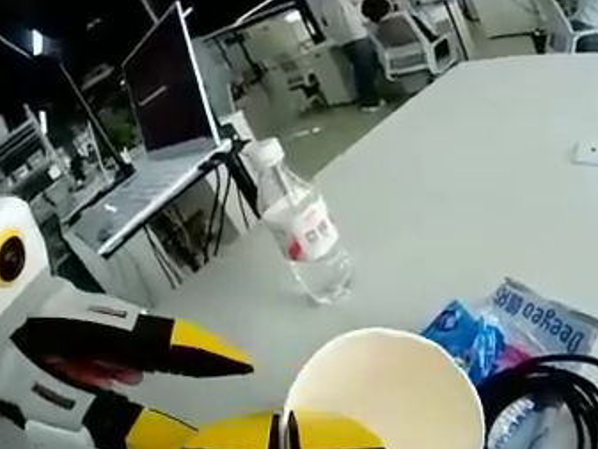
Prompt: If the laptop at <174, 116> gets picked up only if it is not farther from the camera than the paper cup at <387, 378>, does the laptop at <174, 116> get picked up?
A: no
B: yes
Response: A

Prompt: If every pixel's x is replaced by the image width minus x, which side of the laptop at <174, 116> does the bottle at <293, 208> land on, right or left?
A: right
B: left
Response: B

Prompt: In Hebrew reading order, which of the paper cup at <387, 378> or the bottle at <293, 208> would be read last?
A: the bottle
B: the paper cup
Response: A

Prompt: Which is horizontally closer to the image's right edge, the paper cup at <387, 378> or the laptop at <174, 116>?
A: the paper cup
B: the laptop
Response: A

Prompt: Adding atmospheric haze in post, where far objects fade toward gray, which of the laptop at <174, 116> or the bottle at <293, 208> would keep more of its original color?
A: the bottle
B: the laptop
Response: A

